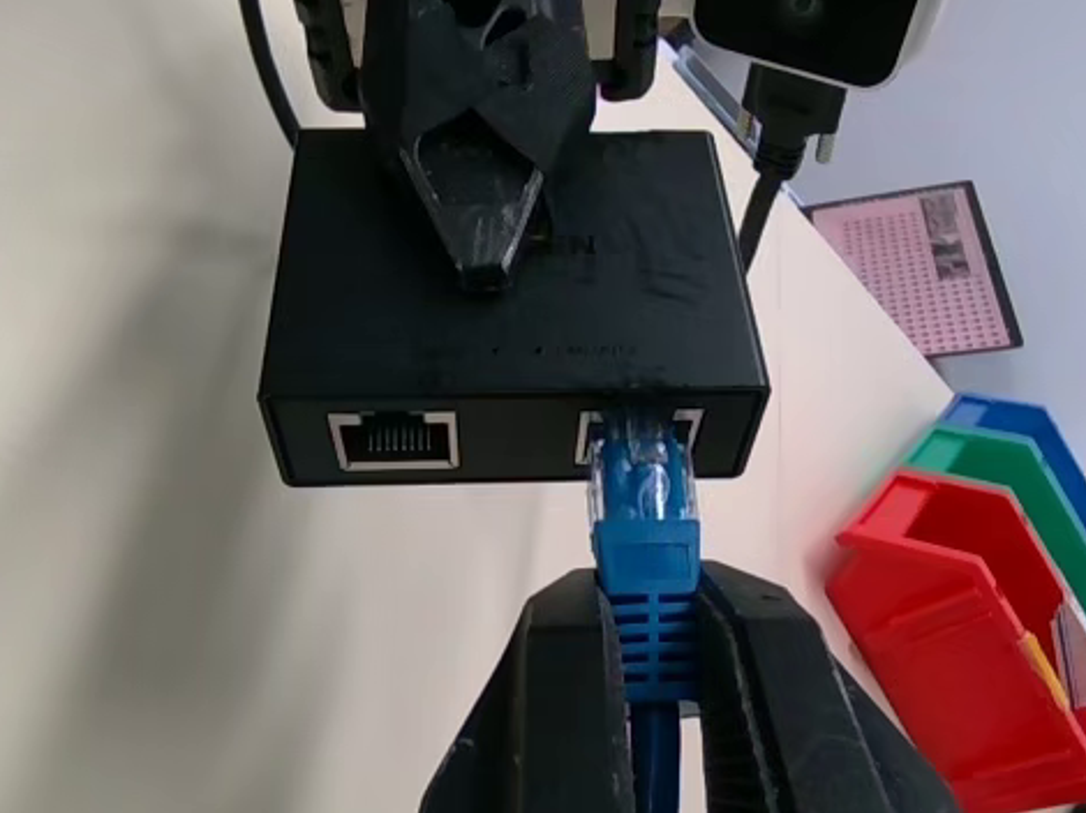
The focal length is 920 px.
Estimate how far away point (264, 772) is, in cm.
21.0
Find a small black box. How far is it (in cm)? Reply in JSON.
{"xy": [405, 375], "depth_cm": 10.8}
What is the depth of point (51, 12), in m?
0.256
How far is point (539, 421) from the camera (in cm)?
11.0
